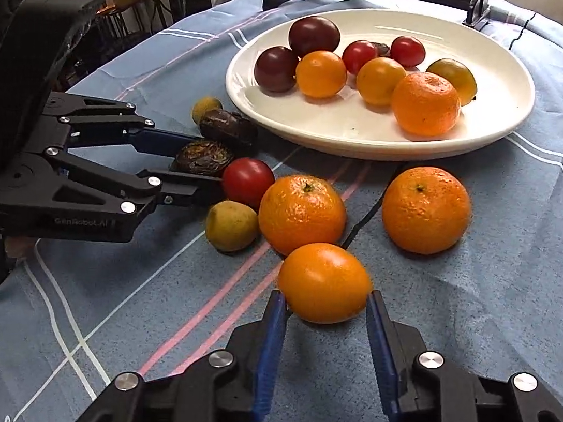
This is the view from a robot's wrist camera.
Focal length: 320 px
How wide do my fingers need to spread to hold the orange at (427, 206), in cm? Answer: about 4.3 cm
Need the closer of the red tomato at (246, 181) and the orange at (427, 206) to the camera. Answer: the orange
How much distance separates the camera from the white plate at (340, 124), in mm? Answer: about 217 mm
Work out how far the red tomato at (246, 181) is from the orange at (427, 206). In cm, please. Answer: about 9.5 cm
